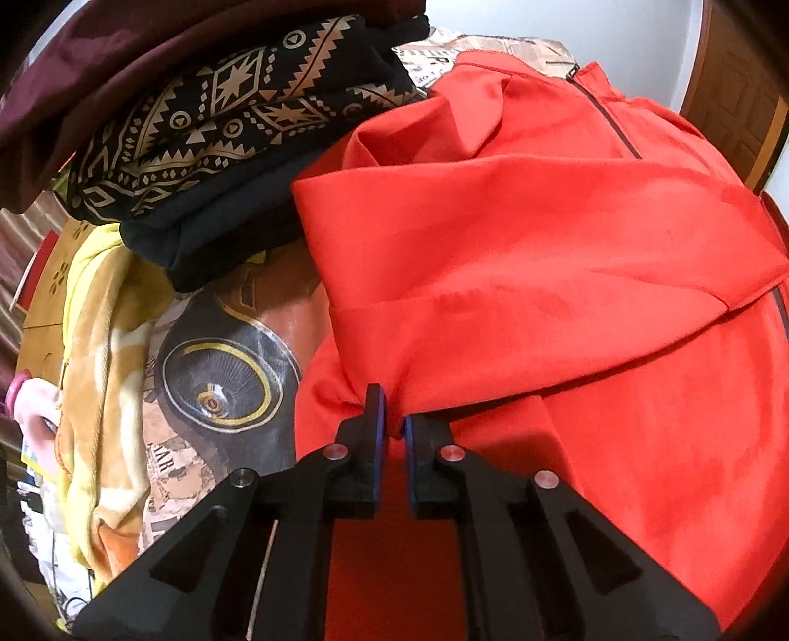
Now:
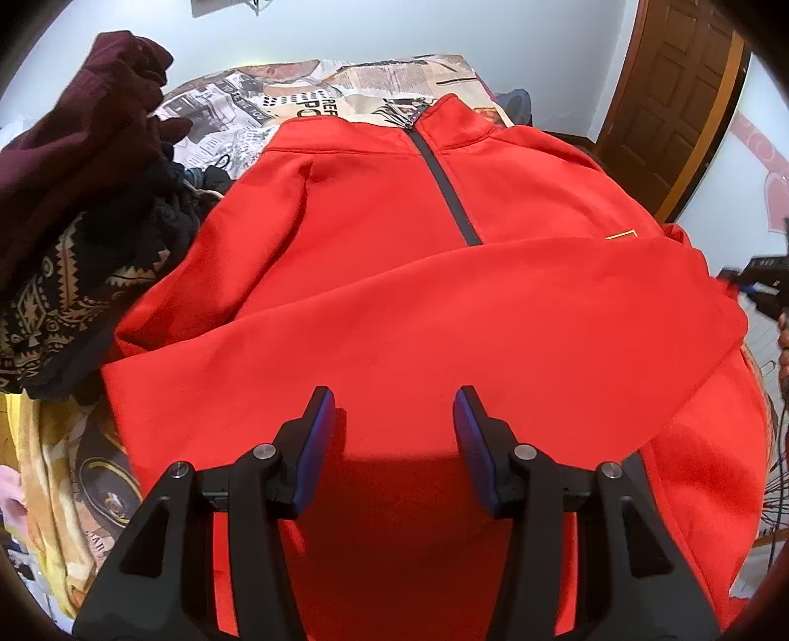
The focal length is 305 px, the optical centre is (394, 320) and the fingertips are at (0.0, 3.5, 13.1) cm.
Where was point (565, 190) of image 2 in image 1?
[690, 146]
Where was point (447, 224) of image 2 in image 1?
[619, 146]
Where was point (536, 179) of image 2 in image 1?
[670, 134]
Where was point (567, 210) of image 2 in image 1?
[695, 159]
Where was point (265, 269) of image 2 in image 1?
[486, 142]
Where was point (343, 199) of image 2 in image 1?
[538, 112]
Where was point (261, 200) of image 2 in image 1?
[471, 94]
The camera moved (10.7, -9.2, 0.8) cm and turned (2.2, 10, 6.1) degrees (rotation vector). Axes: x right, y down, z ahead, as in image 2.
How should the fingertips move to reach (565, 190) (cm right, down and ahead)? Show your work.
Same point in image 1: (690, 146)
Lens distortion: too large to triangulate
Depth by eye ~ 19.5 cm
Right of the camera ~ 13.3 cm
Down from the camera ~ -10.2 cm
Offset = (right, down, depth) - fingertips = (13.3, -10.2, 19.5) - (0.0, 3.5, 13.1) = (13.3, -13.7, 6.4) cm
Between the fingers? no
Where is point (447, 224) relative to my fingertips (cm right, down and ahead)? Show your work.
Same point in image 1: (619, 146)
Lens distortion: too large to triangulate
Depth by eye ~ 19.5 cm
Right of the camera ~ 3.5 cm
Down from the camera ~ -6.5 cm
Offset = (right, down, depth) - fingertips = (3.5, -6.5, 19.5) - (0.0, 3.5, 13.1) = (3.5, -10.0, 6.4) cm
Between the fingers? no
